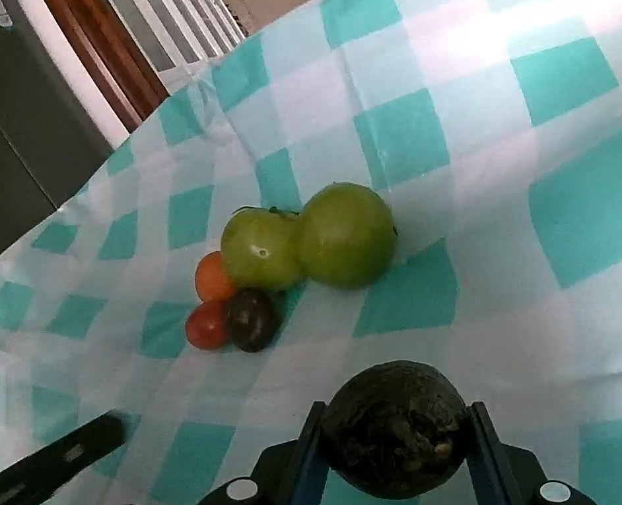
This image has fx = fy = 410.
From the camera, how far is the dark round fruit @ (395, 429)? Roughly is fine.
90 millimeters
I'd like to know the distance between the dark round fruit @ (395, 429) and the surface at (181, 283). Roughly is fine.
309 millimeters
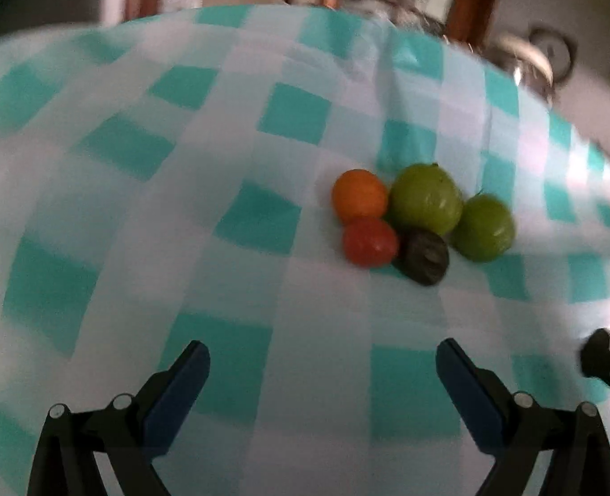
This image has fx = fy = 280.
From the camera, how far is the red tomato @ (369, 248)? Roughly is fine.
176 millimeters
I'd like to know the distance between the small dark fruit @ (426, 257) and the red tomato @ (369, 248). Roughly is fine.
42 millimeters
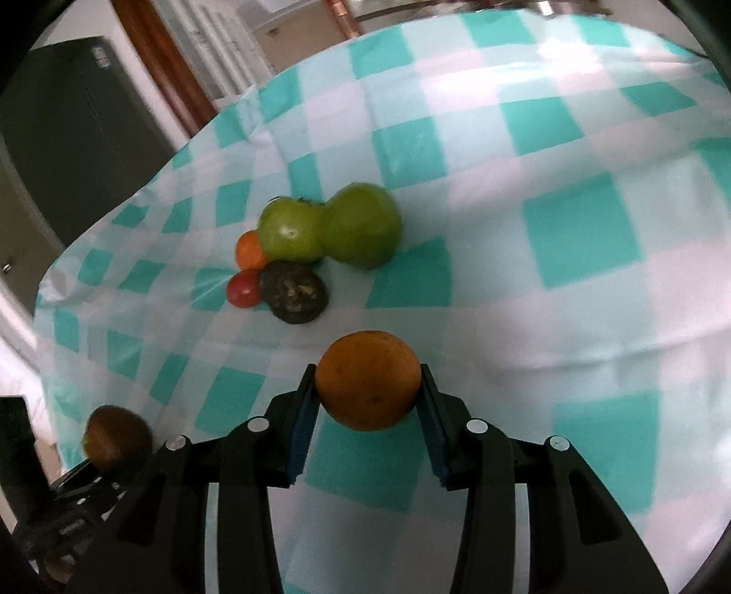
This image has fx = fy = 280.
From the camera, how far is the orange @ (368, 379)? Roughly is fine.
92 millimeters
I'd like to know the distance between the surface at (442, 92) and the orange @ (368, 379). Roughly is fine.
220 millimeters
